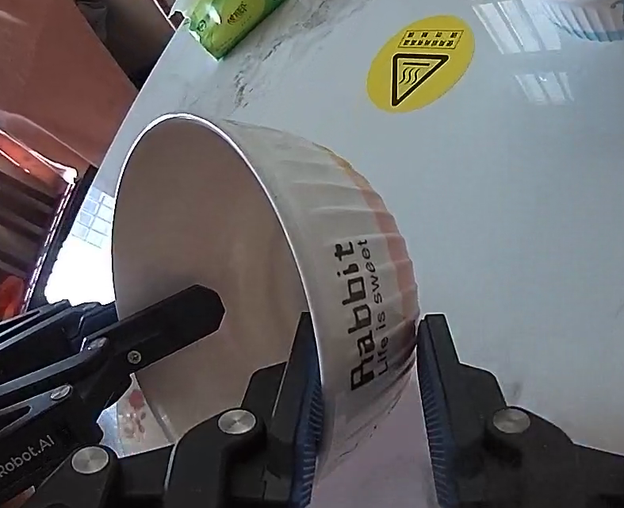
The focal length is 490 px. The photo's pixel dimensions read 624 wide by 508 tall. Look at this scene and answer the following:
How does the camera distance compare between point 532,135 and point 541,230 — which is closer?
point 541,230

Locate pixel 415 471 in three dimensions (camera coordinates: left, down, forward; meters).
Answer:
(-0.052, 0.118, 0.239)

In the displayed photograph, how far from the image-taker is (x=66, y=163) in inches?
88.12

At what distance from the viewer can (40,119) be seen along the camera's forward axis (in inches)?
79.07

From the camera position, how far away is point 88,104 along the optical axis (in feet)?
7.00

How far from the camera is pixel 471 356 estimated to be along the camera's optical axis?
0.799ft

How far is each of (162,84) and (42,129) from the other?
5.629 ft

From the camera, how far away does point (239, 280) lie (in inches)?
7.30

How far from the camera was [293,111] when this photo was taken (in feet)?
1.44

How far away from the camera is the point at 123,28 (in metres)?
2.30

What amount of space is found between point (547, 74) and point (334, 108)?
183 millimetres

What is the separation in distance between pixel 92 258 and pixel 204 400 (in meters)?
0.54

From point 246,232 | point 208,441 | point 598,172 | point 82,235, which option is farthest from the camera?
point 82,235

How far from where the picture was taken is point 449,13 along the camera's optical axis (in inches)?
13.78

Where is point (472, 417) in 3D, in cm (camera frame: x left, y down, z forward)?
(-2.8, 3.0, 8.0)

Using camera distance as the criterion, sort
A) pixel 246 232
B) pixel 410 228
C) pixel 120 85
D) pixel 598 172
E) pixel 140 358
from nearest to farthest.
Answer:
pixel 140 358, pixel 246 232, pixel 598 172, pixel 410 228, pixel 120 85

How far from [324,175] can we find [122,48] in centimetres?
269.4

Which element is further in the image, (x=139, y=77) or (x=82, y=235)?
(x=139, y=77)

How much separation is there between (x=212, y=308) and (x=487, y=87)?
237 millimetres

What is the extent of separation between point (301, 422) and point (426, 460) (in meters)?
0.18

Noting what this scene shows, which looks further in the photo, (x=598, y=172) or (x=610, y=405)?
(x=598, y=172)

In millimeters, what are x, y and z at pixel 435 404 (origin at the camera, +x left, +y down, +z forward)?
(-23, 29, 87)

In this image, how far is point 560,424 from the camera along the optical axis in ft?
0.65
